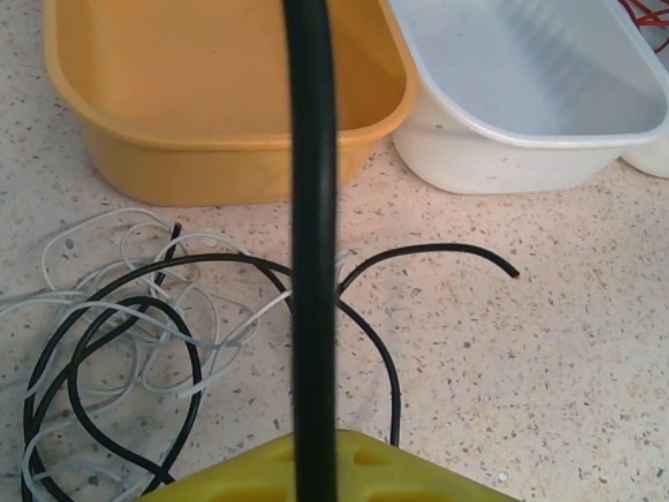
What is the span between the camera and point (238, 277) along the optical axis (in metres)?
0.249

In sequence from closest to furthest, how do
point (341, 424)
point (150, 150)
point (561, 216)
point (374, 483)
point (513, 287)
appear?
point (374, 483) → point (150, 150) → point (341, 424) → point (513, 287) → point (561, 216)

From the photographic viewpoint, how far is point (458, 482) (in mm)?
71

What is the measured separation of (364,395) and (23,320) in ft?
0.490

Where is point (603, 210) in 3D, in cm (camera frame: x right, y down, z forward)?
(17.2, -2.6, 33.8)

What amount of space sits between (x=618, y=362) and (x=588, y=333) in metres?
0.021

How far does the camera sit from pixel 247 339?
233mm

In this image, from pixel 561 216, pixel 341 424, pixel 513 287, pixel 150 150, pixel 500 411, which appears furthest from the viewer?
pixel 561 216

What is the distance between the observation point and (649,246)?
0.332 meters

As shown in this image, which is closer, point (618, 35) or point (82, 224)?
point (82, 224)

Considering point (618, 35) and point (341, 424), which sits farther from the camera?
point (618, 35)

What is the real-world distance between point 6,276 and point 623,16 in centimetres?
37.7

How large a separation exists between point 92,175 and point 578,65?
12.47 inches

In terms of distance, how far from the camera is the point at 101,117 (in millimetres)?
196

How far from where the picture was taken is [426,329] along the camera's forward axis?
0.261 m

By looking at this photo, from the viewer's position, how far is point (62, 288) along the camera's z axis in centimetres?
22.5

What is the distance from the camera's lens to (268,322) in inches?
9.51

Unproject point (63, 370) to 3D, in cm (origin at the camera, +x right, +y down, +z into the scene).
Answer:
(-10.2, 4.5, 19.3)

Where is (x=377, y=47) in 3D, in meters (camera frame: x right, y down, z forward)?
(0.023, -0.107, 0.278)

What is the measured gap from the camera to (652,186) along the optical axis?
1.193 feet

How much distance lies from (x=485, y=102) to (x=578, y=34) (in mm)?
79

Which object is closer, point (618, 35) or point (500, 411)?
point (500, 411)

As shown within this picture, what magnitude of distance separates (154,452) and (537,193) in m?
0.263
